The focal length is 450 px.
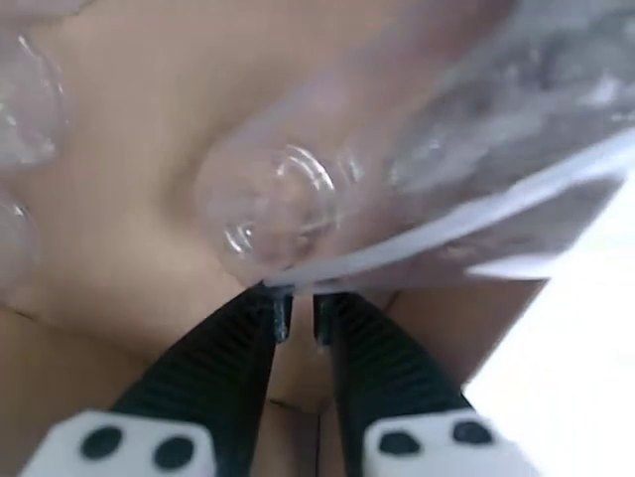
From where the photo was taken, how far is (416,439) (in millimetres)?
76

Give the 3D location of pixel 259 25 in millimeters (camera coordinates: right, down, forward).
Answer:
(-18, -56, 117)

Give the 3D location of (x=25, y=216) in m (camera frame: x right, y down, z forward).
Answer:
(-0.092, -0.007, 0.136)

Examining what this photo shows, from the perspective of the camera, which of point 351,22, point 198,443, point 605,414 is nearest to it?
point 198,443

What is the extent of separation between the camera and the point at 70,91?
0.123 m

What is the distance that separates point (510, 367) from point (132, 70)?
149 millimetres

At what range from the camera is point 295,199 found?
13.8cm

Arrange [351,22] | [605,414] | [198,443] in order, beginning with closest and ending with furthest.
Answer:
1. [198,443]
2. [351,22]
3. [605,414]

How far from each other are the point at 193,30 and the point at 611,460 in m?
0.204

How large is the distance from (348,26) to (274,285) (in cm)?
7.4

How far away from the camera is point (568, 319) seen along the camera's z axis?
0.483 feet

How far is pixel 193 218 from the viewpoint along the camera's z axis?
0.450 feet

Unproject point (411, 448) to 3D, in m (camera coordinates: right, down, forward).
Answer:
(0.014, 0.034, 0.074)

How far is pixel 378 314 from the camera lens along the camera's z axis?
118 millimetres

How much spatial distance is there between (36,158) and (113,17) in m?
0.047

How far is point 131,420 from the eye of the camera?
7.7 centimetres

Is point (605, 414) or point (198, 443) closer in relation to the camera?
point (198, 443)

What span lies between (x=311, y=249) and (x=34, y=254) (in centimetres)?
8.7

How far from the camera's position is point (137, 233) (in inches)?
5.43

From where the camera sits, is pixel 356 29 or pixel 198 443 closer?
pixel 198 443

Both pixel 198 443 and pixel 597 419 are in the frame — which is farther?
pixel 597 419

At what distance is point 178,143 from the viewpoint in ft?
0.420

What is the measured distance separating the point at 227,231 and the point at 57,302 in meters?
0.062
